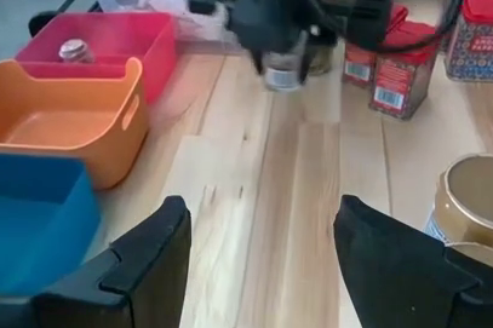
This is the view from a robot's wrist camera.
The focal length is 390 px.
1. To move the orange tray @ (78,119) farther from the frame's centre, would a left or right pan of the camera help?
right
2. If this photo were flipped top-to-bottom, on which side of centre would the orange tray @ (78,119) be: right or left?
left
